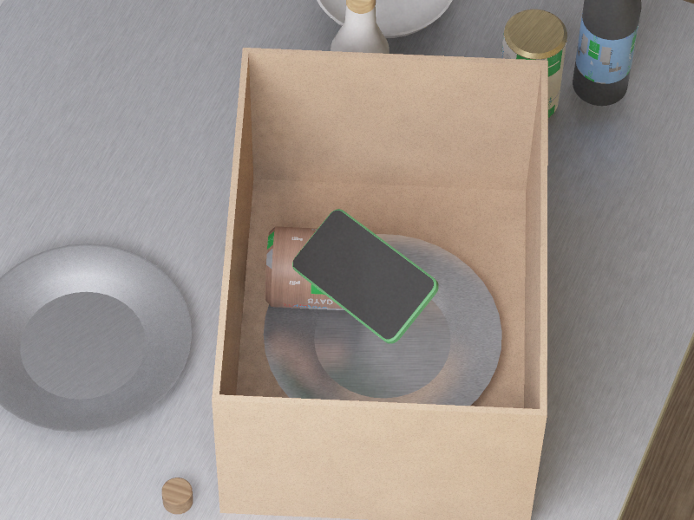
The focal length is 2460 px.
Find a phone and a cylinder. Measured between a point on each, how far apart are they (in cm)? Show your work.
Phone: at (365, 276), depth ≈ 237.5 cm
Cylinder: at (177, 496), depth ≈ 237.0 cm
Gap in the image plane ≈ 27.9 cm
Depth gap = 237.5 - 237.0 = 0.5 cm
Total distance = √(gap in the image plane² + depth gap²) = √(27.9² + 0.5²) = 27.9 cm
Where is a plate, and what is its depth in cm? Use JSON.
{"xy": [88, 337], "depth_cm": 248.8}
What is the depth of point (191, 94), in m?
2.661
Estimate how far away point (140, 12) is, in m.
2.722
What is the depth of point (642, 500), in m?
3.417
